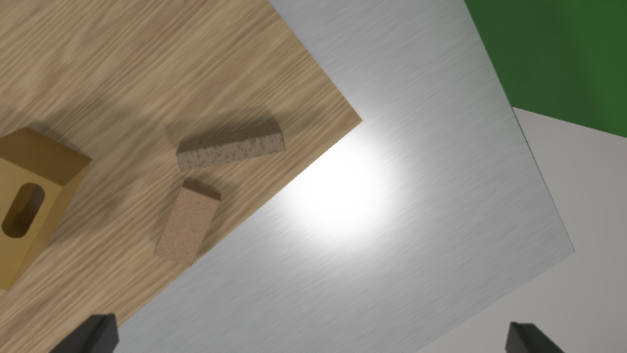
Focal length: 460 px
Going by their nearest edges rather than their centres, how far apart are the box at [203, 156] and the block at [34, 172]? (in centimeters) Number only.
6.4

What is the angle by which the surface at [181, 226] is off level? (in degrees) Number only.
0

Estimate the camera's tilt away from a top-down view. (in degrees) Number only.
20

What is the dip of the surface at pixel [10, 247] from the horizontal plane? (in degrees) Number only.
0

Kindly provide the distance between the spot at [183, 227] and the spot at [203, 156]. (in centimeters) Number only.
6.5

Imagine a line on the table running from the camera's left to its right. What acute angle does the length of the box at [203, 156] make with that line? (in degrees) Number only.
10

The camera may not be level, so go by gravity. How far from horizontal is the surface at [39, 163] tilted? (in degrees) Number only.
90

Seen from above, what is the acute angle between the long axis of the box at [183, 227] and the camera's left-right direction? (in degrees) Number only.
64

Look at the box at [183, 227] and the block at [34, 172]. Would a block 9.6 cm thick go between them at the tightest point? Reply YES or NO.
NO

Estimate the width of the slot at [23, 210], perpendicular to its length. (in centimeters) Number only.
1.5

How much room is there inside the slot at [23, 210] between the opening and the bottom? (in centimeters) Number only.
2.2

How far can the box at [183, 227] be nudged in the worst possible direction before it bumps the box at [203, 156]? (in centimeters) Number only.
1.6

